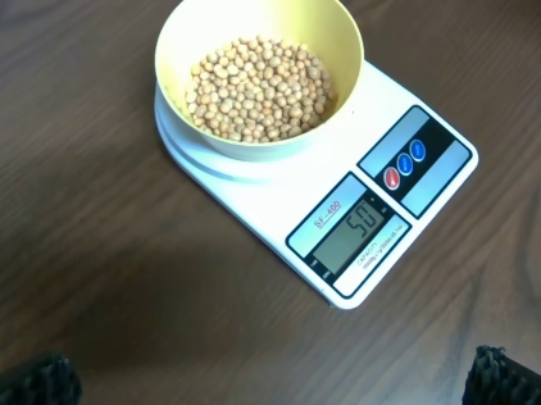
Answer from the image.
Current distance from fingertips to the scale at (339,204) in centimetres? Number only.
18.9
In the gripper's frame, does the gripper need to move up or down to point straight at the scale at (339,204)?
down
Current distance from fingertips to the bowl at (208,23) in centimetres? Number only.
24.2
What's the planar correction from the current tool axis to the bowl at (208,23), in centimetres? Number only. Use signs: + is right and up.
(-4.2, 7.5)
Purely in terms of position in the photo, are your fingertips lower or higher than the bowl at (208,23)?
lower
